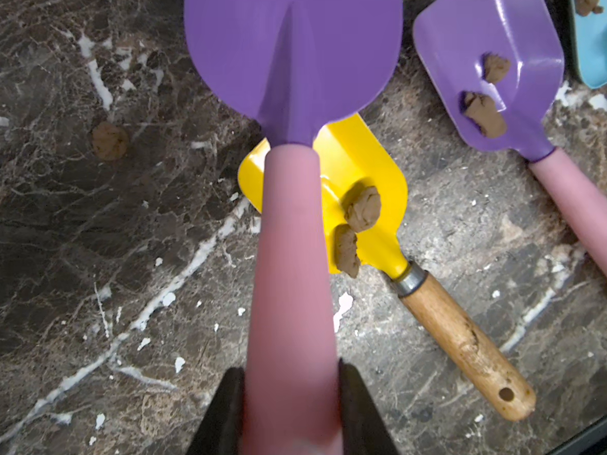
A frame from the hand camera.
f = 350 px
Suppose a camera move to centre the purple round trowel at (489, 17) is too large. Which side of centre will the purple round trowel end up on, left or right?
Options: left | right
Answer: left
Would the test x > width / 2 evaluate to true for the wooden handle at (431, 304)?
Options: no | yes
Answer: yes
In image coordinates where y increases downward, which object has the bigger y value: the wooden handle or the purple round trowel?
Options: the purple round trowel | the wooden handle
Answer: the wooden handle
Using top-left origin pixel coordinates, which of the purple round trowel or the wooden handle has the maximum vertical coordinate?
Options: the wooden handle | the purple round trowel
Answer: the wooden handle
